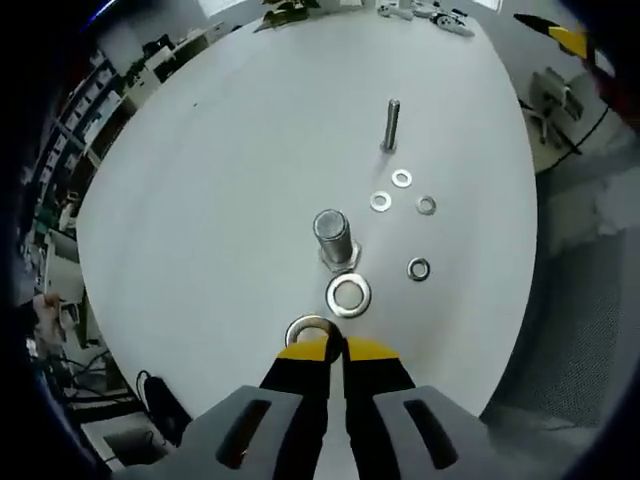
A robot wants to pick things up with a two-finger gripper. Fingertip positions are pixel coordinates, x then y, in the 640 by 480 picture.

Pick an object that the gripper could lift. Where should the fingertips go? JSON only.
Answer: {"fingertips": [[317, 278], [353, 209]]}

